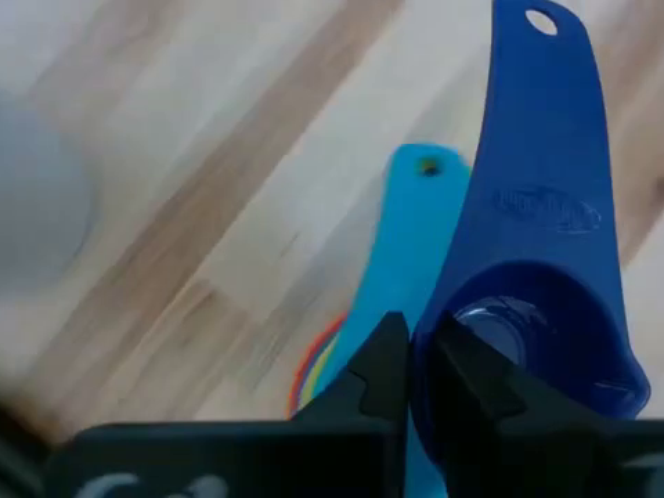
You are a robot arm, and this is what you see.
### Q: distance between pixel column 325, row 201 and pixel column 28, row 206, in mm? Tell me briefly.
The straight-line distance between pixel column 325, row 201 and pixel column 28, row 206 is 146 millimeters.

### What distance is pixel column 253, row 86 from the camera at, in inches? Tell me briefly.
Pixel column 253, row 86 appears at a camera distance of 9.4 inches.

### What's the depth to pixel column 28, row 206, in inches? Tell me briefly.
The camera is separated from pixel column 28, row 206 by 9.2 inches.

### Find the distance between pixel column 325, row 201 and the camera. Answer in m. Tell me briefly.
Relative to the camera, pixel column 325, row 201 sits at a depth of 0.230 meters.

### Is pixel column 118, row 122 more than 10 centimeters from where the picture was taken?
yes

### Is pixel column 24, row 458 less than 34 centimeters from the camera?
yes

